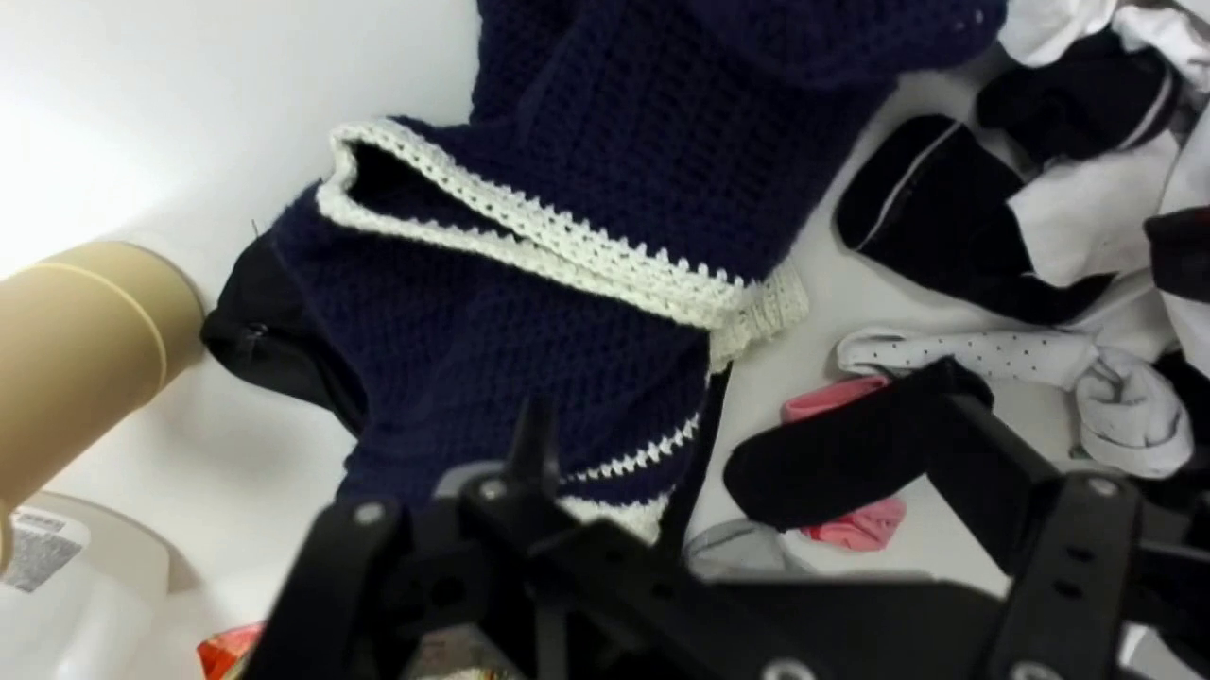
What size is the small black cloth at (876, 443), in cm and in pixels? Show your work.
Actual size ~ 17.5 cm
Edges: (736, 501), (992, 396)
Apparent size = sqrt((992 - 736)**2 + (501 - 396)**2) = 277 px
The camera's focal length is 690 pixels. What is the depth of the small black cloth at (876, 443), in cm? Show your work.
Depth = focal length * actual size / apparent size = 690 * 17.5 / 277 = 43.6 cm
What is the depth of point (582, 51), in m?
0.27
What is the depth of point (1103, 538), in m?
0.10
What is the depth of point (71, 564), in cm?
43.6
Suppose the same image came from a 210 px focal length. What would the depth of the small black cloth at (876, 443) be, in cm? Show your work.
Depth = focal length * actual size / apparent size = 210 * 17.5 / 277 = 13.3 cm
